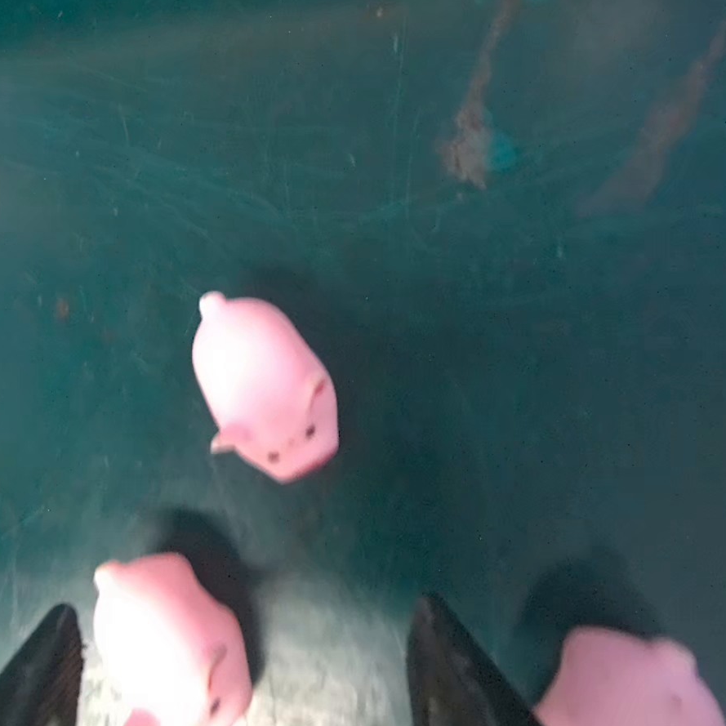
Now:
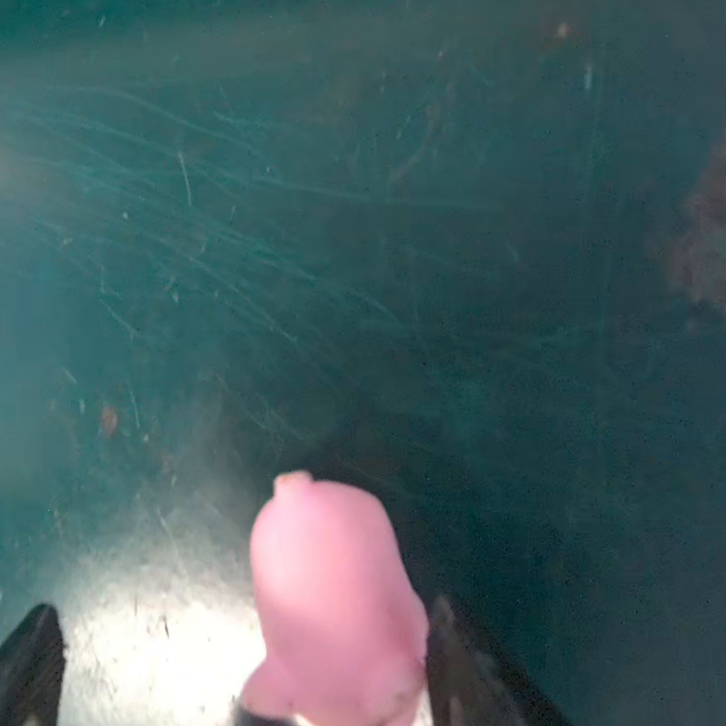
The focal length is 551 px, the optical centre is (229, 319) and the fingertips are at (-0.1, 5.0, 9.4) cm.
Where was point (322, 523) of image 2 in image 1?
[242, 323]
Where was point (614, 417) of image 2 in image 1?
[417, 260]
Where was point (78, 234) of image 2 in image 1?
[39, 171]
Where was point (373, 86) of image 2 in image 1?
[257, 54]
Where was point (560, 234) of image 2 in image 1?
[380, 144]
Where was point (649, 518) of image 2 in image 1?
[443, 325]
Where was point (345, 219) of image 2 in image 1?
[239, 144]
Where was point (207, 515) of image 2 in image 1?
[138, 367]
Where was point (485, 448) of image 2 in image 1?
[336, 291]
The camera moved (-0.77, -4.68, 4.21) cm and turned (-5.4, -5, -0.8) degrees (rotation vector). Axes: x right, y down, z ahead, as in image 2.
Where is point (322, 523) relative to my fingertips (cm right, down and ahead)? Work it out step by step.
Match in image 1: (242, 323)
Lens distortion: small
Corrected for the turn = (242, 323) rotated by (5.4, 5, 0.8) degrees = (291, 271)
Parallax in y = 271 - 523 = -252 px
Pixels from centre = 271 - 319 = -48 px
Depth = (focal length × move down - pixels from centre × move ahead) / parallax = (551 × (-4.68) - (-48) × 4.21) / (-252) = (-2578.68 - (-202.08)) / (-252) = -2376.6 / (-252) = 9.4 cm
Right of the camera ≈ 1.6 cm
Down from the camera ≈ 3.3 cm
Offset = (right, down, depth) - fingertips = (1.6, 3.3, 9.4) - (-0.1, 5.0, 9.4) = (1.7, -1.7, 0.0) cm
Between the fingers? maybe
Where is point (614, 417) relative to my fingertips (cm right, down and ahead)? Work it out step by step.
Match in image 1: (417, 260)
Lens distortion: small
Corrected for the turn = (417, 260) rotated by (5.4, 5, 0.8) degrees = (477, 207)
Parallax in y = 207 - 417 = -210 px
Pixels from centre = 207 - 319 = -112 px
Depth = (focal length × move down - pixels from centre × move ahead) / parallax = (551 × (-4.68) - (-112) × 4.21) / (-210) = (-2578.68 - (-471.52)) / (-210) = -2107.16 / (-210) = 10.0 cm
Right of the camera = (x - centre x) × depth / focal length = (614 - 229) × 10.0 / 551 = 7.0 cm
Down from the camera = (y - centre y) × depth / focal length = (417 - 319) × 10.0 / 551 = 1.8 cm
Offset = (right, down, depth) - fingertips = (7.0, 1.8, 10.0) - (-0.1, 5.0, 9.4) = (7.1, -3.2, 0.6) cm
Between the fingers? no
